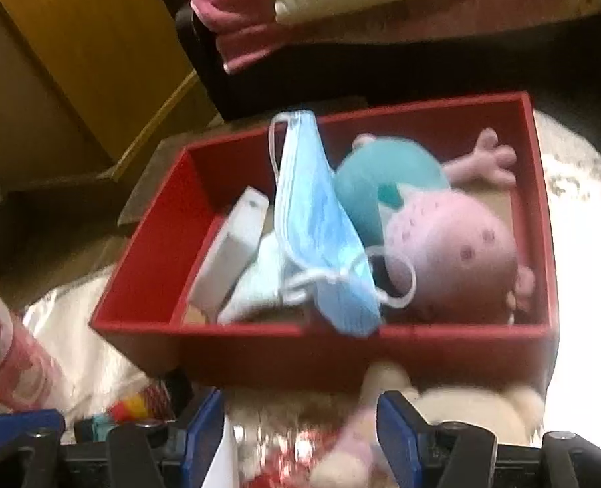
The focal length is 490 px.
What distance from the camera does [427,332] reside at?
21.8 centimetres

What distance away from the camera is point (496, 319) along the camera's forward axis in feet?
0.753

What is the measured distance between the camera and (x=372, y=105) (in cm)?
52.9

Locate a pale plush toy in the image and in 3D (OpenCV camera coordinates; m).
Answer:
(507, 413), at (0.096, 0.077, 0.205)

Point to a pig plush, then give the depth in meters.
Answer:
(453, 237), 0.209 meters

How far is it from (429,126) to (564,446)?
0.289 metres

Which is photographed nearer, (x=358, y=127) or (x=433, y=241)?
(x=433, y=241)

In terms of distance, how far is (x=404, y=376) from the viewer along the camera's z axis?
23.5 cm

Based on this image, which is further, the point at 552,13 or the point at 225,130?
the point at 225,130

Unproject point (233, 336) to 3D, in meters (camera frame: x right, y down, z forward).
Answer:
(-0.037, 0.050, 0.264)

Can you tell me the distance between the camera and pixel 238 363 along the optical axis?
0.945 feet

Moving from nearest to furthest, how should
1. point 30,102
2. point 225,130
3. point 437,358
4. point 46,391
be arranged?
point 437,358
point 46,391
point 225,130
point 30,102

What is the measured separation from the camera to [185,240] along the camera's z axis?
1.331 ft

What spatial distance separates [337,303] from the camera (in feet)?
0.699

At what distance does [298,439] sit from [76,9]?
0.818 m

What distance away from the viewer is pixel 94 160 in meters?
0.875

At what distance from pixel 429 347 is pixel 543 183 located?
11.0cm

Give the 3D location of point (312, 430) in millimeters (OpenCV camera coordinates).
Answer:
(7, 110, 280)

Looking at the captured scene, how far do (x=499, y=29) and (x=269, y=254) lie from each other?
1.022 ft
